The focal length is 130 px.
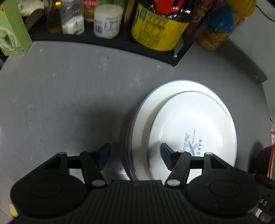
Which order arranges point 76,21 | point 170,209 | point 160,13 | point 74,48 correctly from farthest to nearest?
point 74,48 → point 76,21 → point 160,13 → point 170,209

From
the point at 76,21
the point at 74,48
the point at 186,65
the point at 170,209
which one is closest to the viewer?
the point at 170,209

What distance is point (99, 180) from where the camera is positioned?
62mm

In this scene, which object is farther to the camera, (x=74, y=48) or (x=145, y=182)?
(x=74, y=48)

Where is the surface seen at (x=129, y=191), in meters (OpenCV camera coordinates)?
(-0.003, 0.036, 0.053)

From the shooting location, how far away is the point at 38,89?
0.18m

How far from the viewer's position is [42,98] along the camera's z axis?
176mm

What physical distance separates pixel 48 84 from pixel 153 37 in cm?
20.2

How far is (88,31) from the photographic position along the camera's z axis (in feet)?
0.72

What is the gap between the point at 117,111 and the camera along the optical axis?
0.20 m

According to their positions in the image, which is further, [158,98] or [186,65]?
[186,65]

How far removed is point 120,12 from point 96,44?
0.268 feet

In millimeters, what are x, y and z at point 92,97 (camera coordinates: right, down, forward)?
(-70, -28, 197)

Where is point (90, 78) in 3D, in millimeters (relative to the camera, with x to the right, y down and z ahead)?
(-77, -61, 205)

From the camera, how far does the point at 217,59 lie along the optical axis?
31.5cm

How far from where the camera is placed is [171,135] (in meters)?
0.18

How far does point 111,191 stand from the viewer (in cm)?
5.3

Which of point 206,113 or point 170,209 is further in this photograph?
point 206,113

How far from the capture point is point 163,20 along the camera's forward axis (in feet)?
0.51

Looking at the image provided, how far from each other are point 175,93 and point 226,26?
0.870ft

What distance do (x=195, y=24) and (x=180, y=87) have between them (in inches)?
9.21

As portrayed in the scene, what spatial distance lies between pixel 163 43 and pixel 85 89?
6.23 inches

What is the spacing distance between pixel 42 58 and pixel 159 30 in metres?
0.23
